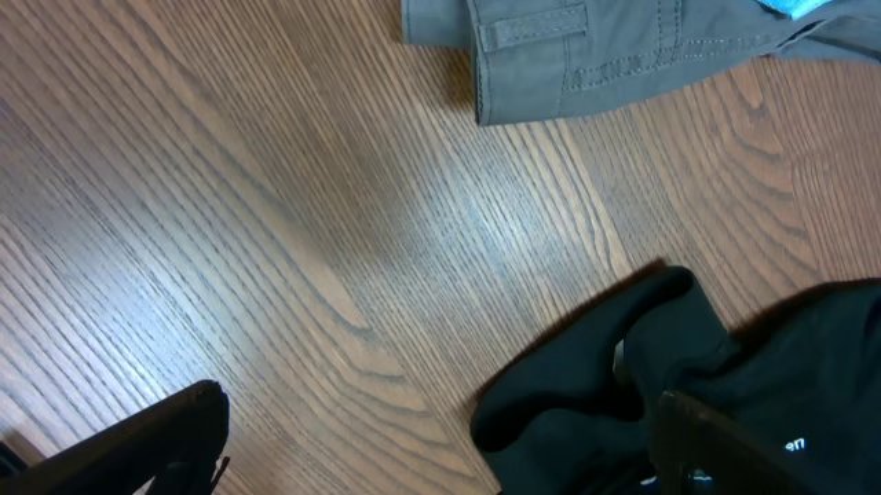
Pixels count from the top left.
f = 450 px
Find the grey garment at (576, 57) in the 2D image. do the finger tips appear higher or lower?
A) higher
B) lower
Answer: B
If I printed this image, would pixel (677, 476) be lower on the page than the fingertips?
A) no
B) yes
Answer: B
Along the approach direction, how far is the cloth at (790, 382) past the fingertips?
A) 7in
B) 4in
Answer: A
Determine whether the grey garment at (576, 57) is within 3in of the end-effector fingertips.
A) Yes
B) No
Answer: B
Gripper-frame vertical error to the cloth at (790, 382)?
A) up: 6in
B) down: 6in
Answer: B
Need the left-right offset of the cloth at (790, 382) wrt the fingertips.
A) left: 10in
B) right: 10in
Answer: B
